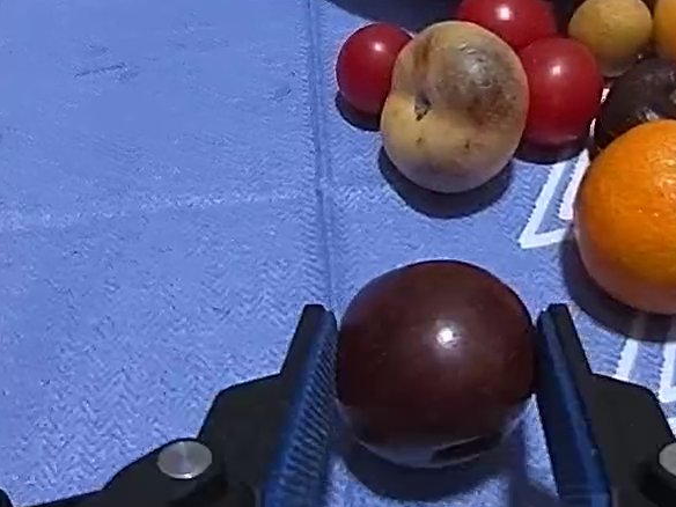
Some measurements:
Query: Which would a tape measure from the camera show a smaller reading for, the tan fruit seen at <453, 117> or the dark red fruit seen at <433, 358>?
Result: the dark red fruit
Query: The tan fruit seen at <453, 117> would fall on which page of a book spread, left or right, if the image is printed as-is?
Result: right
